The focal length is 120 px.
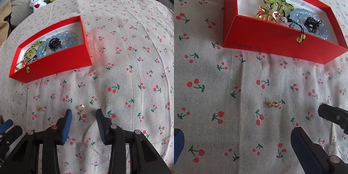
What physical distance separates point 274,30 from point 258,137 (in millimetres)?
115

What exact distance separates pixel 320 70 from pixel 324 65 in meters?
0.018

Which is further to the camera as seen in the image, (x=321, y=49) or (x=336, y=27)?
(x=336, y=27)

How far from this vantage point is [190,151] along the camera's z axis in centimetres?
11.6

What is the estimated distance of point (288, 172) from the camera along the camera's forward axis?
14.8cm

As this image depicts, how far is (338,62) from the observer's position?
0.837ft

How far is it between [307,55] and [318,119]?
9.3cm

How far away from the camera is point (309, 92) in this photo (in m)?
0.203

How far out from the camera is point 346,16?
362mm

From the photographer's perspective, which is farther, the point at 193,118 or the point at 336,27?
the point at 336,27

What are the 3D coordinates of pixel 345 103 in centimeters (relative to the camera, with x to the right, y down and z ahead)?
(15.3, 3.0, 22.9)

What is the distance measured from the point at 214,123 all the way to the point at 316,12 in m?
0.231

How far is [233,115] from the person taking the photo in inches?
5.80

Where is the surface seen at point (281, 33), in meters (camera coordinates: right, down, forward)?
(0.024, -0.058, 0.152)

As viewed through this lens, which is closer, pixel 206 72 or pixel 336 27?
pixel 206 72

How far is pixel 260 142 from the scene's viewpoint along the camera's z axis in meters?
0.151

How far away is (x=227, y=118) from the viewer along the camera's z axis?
14.4 cm

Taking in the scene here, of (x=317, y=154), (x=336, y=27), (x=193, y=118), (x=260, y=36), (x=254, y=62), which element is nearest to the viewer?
(x=317, y=154)

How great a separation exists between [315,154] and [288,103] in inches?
4.32

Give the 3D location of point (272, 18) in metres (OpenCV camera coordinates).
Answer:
(0.016, -0.079, 0.157)

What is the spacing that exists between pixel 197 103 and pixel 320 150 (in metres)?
0.117

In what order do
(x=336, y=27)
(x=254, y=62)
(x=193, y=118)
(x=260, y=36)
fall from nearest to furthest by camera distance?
(x=193, y=118)
(x=260, y=36)
(x=254, y=62)
(x=336, y=27)

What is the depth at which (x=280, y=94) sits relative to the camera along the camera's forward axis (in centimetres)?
18.3
